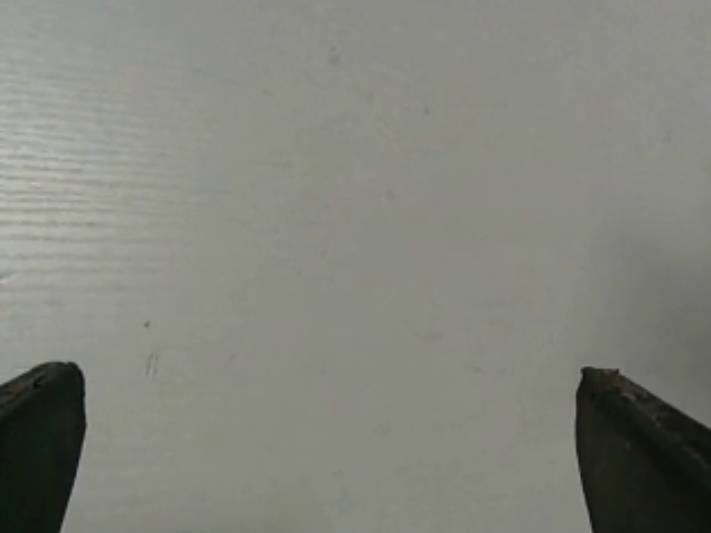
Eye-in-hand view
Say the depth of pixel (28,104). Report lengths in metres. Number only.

0.245

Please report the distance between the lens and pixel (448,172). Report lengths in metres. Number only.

0.328

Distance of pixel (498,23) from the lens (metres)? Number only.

0.352

